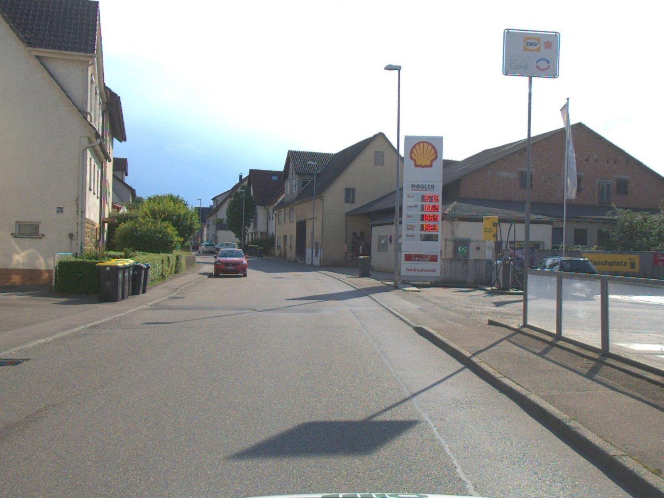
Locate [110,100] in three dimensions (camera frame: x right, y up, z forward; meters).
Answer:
(-9.82, 6.29, 29.80)

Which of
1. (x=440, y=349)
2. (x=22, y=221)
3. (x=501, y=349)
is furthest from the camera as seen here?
(x=22, y=221)

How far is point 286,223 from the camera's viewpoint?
70.7 m

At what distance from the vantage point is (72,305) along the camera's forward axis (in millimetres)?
18487

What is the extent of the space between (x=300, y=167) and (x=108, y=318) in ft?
172

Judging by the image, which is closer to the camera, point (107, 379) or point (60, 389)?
point (60, 389)

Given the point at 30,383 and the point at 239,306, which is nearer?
the point at 30,383

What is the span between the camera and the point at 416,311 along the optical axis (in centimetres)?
1682

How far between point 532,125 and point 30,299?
1478 cm

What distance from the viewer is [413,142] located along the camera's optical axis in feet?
95.7

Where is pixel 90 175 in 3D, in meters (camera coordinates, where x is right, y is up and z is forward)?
(-8.69, 2.51, 24.17)

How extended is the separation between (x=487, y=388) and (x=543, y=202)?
41.5 meters

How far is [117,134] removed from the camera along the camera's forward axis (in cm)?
3980

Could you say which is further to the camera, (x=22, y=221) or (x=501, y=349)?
(x=22, y=221)

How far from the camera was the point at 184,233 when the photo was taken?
120 feet

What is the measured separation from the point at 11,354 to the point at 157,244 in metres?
24.6

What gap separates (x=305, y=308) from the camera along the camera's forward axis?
18.3m

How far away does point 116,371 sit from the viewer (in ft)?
27.6

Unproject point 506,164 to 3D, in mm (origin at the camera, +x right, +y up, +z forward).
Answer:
(12094, 5561, 46225)

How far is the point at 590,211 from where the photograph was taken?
4345 cm

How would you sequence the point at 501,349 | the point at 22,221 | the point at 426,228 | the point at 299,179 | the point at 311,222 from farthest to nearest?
the point at 299,179
the point at 311,222
the point at 426,228
the point at 22,221
the point at 501,349

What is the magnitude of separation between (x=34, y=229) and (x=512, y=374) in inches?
775

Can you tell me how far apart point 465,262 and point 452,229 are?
5.98 metres
